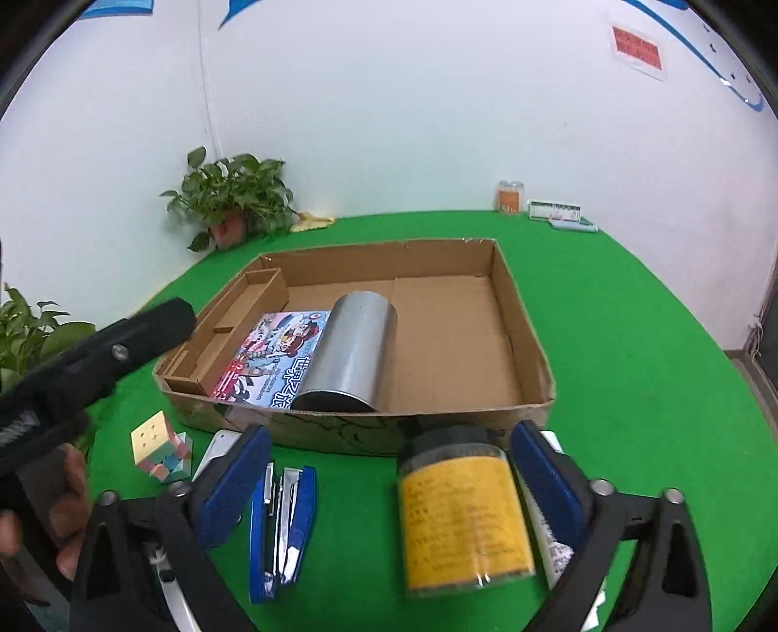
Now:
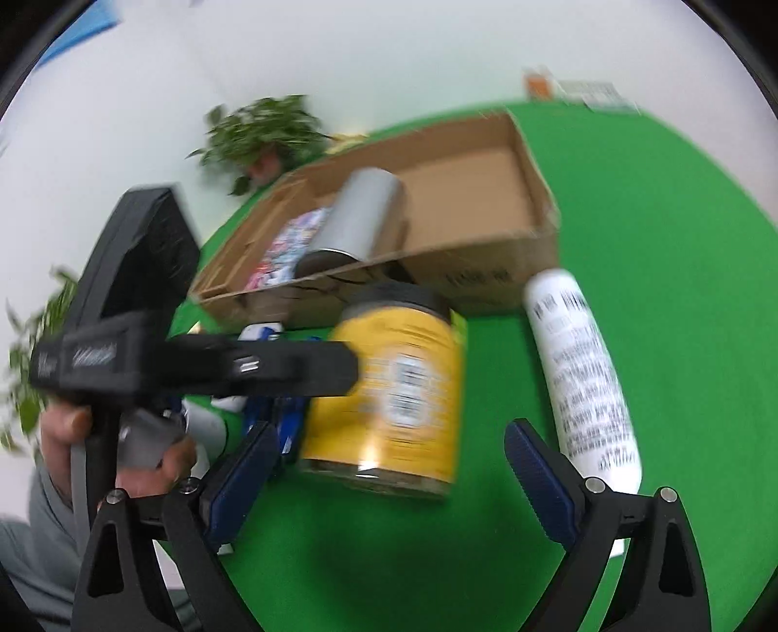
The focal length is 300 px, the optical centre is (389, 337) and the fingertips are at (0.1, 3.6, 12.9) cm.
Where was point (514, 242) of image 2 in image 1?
[519, 411]
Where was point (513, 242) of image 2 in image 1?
[518, 411]
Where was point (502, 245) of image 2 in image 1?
[508, 412]
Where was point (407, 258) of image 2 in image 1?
[422, 415]
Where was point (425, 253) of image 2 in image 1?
[440, 414]
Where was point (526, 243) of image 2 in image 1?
[528, 411]
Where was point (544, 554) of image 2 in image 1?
out of view
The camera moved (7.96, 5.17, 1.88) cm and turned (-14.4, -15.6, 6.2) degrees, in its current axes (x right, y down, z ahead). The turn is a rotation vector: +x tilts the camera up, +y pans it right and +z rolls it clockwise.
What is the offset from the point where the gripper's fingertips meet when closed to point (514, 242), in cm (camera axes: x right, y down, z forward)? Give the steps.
Same point in image 1: (519, 411)
Lens distortion: significant, but it mostly cancels in the depth
Without the rotation = (519, 411) rotated by (14.4, 15.6, -6.2) degrees = (631, 319)
Disparity in x = 631 − 514 = 117 px
Pixels from centre = 631 − 389 = 242 px
Depth = (focal length × move right − pixels from centre × move ahead) / disparity = (300 × 7.96 − 242 × 1.88) / 117 = (2388 − 454.96) / 117 = 1933.04 / 117 = 16.5 cm
Right of the camera ≈ 7.7 cm
Down from the camera ≈ -5.8 cm
Offset = (right, down, depth) − fingertips = (7.7, -5.8, 16.5) − (0.1, 3.6, 12.9) = (7.6, -9.4, 3.6) cm
Between the fingers? no
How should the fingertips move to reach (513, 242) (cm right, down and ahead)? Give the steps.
Same point in image 1: (518, 411)
Lens distortion: significant, but it mostly cancels in the depth
Without the rotation = (518, 411) rotated by (14.4, 15.6, -6.2) degrees = (630, 319)
Disparity in x = 630 − 513 = 117 px
Pixels from centre = 630 − 389 = 241 px
Depth = (focal length × move right − pixels from centre × move ahead) / disparity = (300 × 7.96 − 241 × 1.88) / 117 = (2388 − 453.08) / 117 = 1934.92 / 117 = 16.5 cm
Right of the camera ≈ 7.6 cm
Down from the camera ≈ -5.8 cm
Offset = (right, down, depth) − fingertips = (7.6, -5.8, 16.5) − (0.1, 3.6, 12.9) = (7.5, -9.4, 3.6) cm
Between the fingers? no
